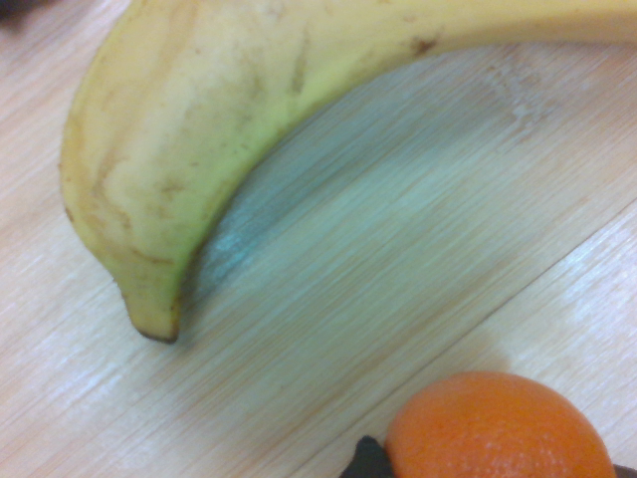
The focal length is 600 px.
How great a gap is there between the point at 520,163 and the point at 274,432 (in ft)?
0.37

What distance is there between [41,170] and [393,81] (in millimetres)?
111

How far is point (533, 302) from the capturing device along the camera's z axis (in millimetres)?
192

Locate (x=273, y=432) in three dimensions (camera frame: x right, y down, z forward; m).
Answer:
(-0.014, 0.061, 0.191)

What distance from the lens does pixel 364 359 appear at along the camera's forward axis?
7.50 inches

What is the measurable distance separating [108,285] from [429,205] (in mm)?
103

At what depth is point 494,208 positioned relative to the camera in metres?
0.19

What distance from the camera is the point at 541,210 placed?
0.19 meters

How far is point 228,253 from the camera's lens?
7.36 inches

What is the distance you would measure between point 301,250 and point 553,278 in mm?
80

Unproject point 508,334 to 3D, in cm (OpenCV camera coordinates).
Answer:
(6.0, 3.0, 19.1)

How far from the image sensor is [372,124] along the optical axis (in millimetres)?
186

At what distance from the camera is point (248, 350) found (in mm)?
189

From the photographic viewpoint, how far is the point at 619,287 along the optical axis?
0.19 metres

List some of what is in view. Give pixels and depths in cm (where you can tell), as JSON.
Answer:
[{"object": "tangerine", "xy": [498, 430]}, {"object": "tray floor", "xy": [399, 250], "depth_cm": 18.9}, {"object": "banana", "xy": [188, 148]}]
